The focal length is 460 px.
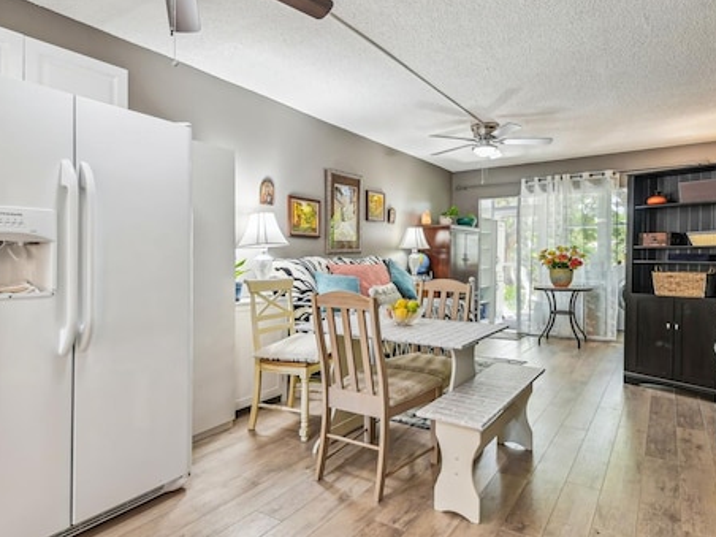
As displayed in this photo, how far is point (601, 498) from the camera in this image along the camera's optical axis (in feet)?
7.17

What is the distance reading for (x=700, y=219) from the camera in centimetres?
428

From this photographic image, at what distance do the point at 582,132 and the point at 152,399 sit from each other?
481 cm

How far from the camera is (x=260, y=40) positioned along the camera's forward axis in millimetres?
3026

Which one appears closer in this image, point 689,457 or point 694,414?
point 689,457

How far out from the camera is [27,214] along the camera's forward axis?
1856 millimetres

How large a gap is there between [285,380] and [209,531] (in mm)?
1696

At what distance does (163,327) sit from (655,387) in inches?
154

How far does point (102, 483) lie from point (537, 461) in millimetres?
2165

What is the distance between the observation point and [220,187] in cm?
315

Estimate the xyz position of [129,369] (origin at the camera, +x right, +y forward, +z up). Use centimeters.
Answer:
(-101, 218, -45)

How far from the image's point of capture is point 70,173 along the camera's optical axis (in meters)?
1.94

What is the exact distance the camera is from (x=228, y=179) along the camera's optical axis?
322 cm

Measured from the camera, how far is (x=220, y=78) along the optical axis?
376cm

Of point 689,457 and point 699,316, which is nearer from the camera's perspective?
point 689,457

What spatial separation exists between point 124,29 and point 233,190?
1.17m

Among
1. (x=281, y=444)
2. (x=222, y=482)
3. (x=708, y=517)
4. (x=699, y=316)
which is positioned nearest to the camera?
(x=708, y=517)

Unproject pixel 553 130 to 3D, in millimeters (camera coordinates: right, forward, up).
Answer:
(2152, 4870, 1514)

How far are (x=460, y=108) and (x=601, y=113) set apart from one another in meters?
1.37

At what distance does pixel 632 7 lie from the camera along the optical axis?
95.2 inches

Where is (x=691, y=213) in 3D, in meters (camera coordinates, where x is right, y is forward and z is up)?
(3.32, 4.33, 0.55)

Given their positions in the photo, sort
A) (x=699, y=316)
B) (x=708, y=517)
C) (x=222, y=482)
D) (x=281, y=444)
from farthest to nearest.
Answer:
(x=699, y=316) > (x=281, y=444) > (x=222, y=482) > (x=708, y=517)

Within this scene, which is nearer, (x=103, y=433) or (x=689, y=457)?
(x=103, y=433)
